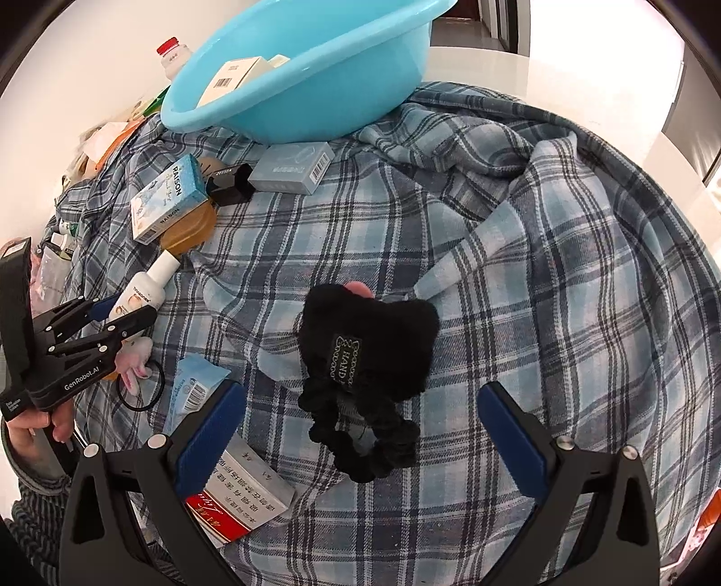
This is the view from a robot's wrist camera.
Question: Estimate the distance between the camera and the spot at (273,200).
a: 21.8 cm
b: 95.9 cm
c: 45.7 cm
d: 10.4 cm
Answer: a

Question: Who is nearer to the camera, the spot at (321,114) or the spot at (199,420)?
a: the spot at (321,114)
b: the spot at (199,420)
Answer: b

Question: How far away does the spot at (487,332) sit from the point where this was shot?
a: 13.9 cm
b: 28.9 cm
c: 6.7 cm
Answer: a

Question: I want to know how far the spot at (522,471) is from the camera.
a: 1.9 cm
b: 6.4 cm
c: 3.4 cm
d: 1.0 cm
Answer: b

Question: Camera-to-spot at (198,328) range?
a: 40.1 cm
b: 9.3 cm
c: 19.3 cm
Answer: c

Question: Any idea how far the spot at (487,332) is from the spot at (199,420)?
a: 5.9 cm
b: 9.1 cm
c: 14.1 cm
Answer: c

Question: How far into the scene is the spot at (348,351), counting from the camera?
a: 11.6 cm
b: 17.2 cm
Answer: a

